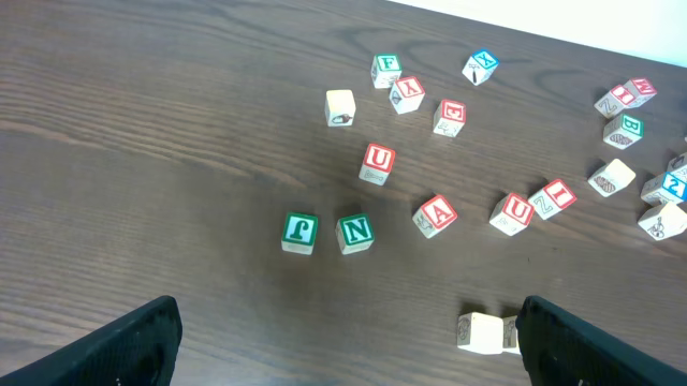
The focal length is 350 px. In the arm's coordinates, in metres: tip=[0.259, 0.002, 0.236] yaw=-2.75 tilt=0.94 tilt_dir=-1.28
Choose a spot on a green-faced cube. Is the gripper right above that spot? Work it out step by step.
Green-faced cube: pixel (298, 235)
Spot straight below the gripper: (303, 355)
Offset right in the picture ≈ -0.012 m
Offset up in the picture ≈ 0.101 m
Picture right, in the arm's axes = (cos(yaw), sin(yaw)) = (cos(-2.75), sin(-2.75)) = (-0.924, -0.382)
Picture up, in the arm's axes = (-sin(yaw), cos(yaw)) = (0.382, -0.924)
Move = offset right × picture right + offset up × picture up = -0.012 × (-0.924, -0.382) + 0.101 × (0.382, -0.924) = (0.050, -0.089) m
New position = tip + move = (0.259, 0.002) + (0.050, -0.089) = (0.309, -0.087) m
Distance to move = √(0.050² + (-0.089)²) = 0.102 m
Lined up (within 0.02 m)? 0.102 ≥ 0.02, so no
